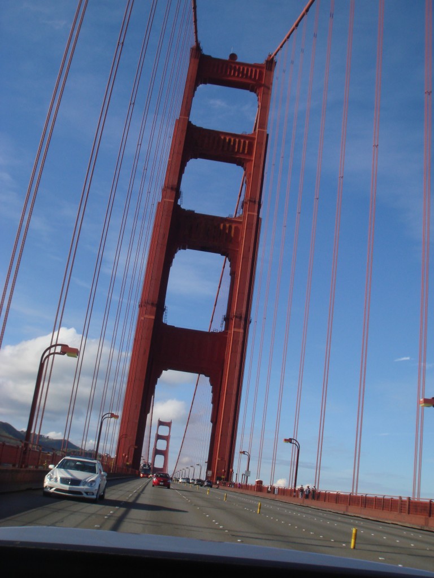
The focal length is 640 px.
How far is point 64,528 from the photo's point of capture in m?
2.62

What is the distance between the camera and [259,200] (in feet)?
172

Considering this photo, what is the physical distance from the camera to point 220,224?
52.7 metres

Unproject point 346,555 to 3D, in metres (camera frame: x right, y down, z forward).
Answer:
(1.88, 3.89, 9.27)

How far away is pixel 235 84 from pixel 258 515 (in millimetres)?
44962

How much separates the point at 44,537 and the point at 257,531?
450 inches

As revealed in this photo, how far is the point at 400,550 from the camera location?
39.1ft

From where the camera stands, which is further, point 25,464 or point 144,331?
point 144,331

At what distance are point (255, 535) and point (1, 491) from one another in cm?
736

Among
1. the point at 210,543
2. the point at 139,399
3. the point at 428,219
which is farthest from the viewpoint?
the point at 139,399

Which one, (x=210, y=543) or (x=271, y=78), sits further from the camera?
(x=271, y=78)

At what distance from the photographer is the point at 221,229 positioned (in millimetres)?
52656

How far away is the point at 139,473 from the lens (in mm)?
63469

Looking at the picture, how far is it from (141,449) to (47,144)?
133 ft

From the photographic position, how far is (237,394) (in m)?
48.7

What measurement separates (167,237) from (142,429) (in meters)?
15.2

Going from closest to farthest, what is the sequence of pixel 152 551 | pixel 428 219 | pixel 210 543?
1. pixel 152 551
2. pixel 210 543
3. pixel 428 219

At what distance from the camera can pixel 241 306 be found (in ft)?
161

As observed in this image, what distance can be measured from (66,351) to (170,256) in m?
29.1

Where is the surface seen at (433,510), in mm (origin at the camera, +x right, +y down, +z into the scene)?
(7775, 7957, 22828)

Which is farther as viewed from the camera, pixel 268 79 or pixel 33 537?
pixel 268 79

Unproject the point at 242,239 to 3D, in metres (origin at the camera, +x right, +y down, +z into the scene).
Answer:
(2.08, -4.00, 51.44)

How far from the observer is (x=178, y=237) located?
5225 cm
